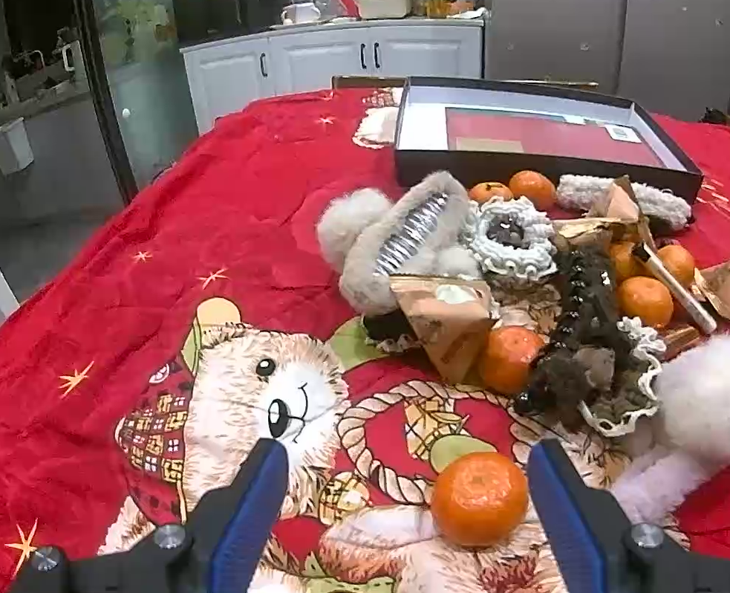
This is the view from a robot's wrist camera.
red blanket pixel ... x=116, y=269
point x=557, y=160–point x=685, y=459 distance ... 295 millimeters
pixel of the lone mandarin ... x=478, y=499
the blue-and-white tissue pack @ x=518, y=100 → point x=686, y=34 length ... not found
